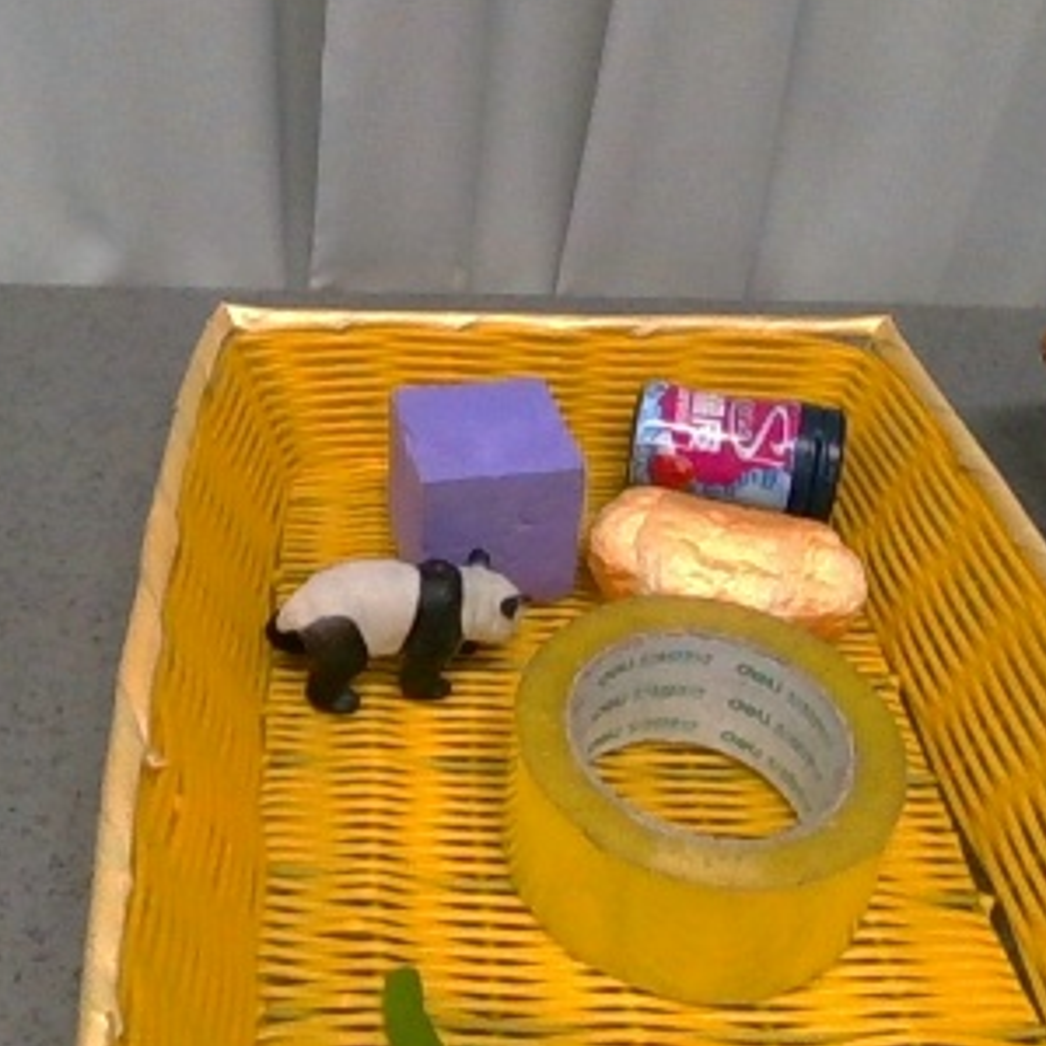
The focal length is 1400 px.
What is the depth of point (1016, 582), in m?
0.454
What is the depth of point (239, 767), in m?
0.423
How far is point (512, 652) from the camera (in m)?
0.493
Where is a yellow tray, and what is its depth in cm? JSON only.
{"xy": [1016, 1019], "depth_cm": 38.0}
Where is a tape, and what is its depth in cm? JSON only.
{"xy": [704, 918], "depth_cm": 35.9}
